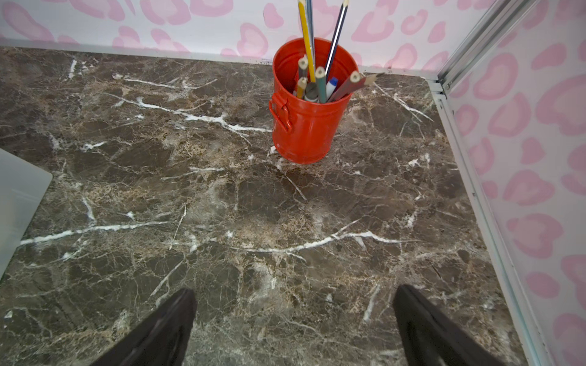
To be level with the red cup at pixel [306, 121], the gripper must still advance 0.17 meters.
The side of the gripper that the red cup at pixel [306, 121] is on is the right.
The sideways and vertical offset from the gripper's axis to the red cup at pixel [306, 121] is 0.02 meters to the right and 0.04 meters up.
